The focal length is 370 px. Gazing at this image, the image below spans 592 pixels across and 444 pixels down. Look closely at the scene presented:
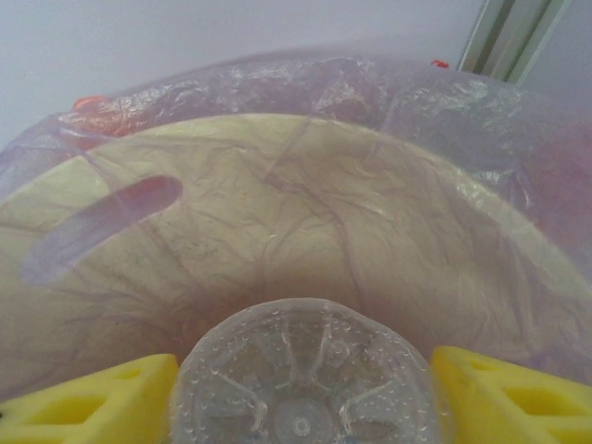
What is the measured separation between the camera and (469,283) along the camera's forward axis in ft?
0.580

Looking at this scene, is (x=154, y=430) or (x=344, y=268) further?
(x=344, y=268)

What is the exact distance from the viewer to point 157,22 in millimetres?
197

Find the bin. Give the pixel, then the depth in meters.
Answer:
(274, 205), 0.218 meters

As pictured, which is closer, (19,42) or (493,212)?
(493,212)

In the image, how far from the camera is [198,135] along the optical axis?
0.178 meters

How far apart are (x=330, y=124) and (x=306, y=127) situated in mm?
11

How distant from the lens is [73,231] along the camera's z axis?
182mm

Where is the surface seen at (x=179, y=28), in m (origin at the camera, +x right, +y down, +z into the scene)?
(-0.064, -0.106, 0.203)

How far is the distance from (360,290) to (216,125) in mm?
147

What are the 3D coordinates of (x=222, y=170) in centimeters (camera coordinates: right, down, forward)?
(-3.9, -2.7, 19.6)

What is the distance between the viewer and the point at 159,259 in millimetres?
235

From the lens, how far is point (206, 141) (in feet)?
0.596

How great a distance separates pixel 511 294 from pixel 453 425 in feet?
0.297

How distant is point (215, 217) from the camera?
0.226 meters

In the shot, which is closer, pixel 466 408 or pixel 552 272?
pixel 466 408

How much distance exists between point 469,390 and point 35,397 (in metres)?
0.084

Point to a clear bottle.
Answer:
(299, 367)

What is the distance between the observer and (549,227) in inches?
5.28
